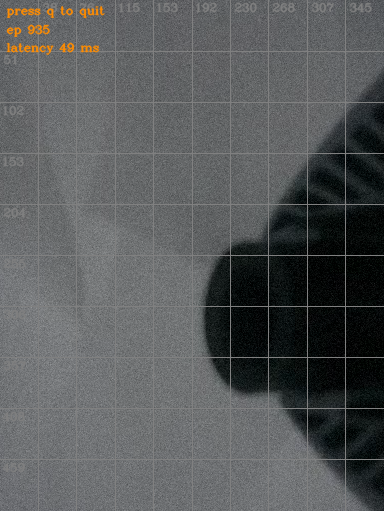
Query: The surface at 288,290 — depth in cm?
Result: Roughly 7.7 cm
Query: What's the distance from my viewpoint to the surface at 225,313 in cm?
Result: Roughly 9.2 cm
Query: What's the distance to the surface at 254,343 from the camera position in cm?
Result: Roughly 9.1 cm
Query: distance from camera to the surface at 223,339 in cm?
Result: Roughly 9.2 cm
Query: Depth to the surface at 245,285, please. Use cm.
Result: Roughly 9.2 cm
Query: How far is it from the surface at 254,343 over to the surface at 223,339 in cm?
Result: Roughly 0.6 cm
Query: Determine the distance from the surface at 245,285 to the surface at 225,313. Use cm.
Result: Roughly 0.7 cm
